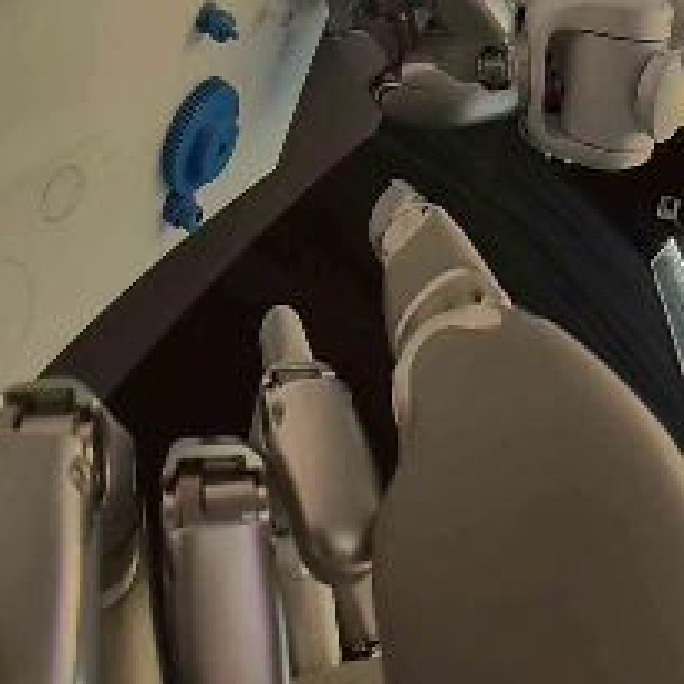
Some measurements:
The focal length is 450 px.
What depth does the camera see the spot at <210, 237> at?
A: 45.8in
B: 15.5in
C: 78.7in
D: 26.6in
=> B
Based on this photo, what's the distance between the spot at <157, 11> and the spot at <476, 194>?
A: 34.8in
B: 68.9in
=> B
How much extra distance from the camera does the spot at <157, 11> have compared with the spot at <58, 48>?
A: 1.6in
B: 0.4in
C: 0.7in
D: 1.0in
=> A
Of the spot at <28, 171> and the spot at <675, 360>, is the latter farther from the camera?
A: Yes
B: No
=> A
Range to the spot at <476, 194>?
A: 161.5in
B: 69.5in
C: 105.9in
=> B
